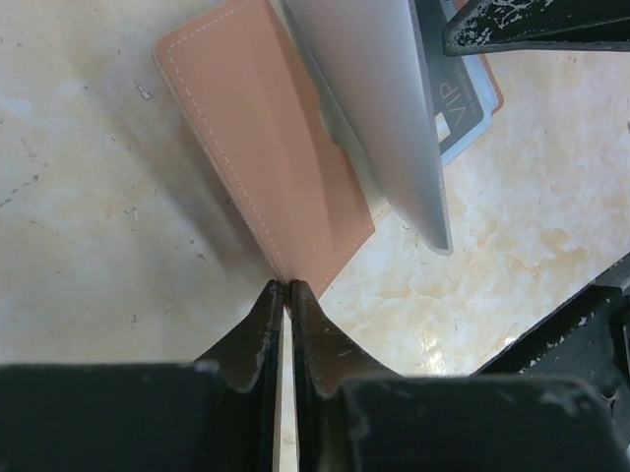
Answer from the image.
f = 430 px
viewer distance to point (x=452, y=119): 183mm
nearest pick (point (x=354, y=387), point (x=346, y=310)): point (x=354, y=387)
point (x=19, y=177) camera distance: 119mm
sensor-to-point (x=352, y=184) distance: 168mm
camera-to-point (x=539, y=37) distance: 156mm
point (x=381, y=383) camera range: 33mm
